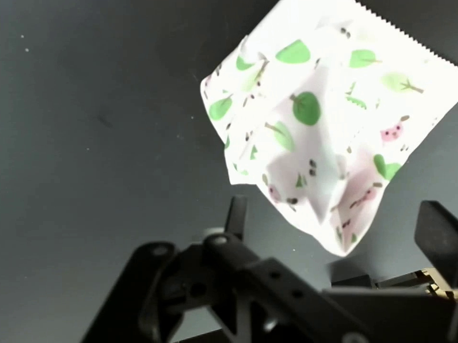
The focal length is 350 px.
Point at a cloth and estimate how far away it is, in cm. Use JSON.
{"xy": [328, 95], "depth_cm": 14.2}
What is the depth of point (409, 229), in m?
0.33
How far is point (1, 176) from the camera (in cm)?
24.8
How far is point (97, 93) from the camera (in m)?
0.20
